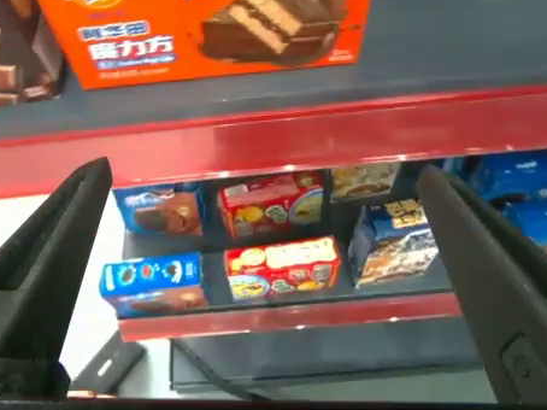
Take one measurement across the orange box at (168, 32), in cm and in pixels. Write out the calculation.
Actual size ≈ 17.2 cm
Edge pixels: (54, 32), (363, 32)
Size in the image = 363 - 54 = 309 px
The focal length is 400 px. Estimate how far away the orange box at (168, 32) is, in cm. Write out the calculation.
Depth = focal length × actual size / size in the image = 400 × 17.2 / 309 = 22.3 cm
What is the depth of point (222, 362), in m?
0.956
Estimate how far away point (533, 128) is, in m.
0.239
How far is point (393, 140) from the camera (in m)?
0.242
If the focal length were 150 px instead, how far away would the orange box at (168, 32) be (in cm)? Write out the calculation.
Depth = focal length × actual size / size in the image = 150 × 17.2 / 309 = 8.3 cm
